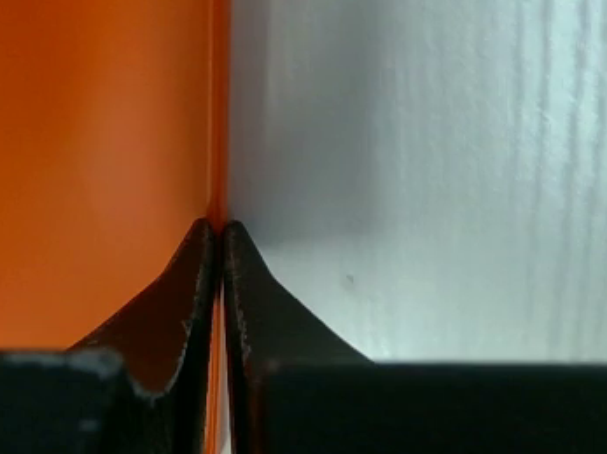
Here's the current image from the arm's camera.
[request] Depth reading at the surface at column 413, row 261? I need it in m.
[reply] Roughly 0.15 meters.
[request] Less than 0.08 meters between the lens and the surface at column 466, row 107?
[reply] No.
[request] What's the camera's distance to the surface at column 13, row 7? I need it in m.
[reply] Roughly 0.13 meters.
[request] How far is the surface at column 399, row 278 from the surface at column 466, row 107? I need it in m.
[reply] Roughly 0.04 meters.
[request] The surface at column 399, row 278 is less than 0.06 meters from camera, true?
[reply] No.
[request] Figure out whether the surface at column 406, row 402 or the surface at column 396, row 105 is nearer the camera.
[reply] The surface at column 406, row 402.
